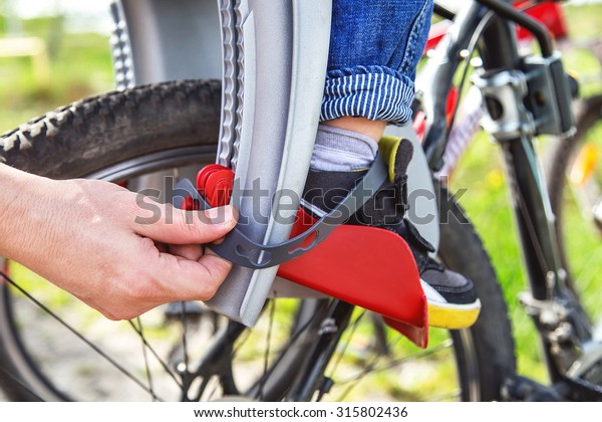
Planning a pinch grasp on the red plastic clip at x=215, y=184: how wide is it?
About 1.0 inches
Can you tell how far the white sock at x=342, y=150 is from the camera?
About 30.2 inches
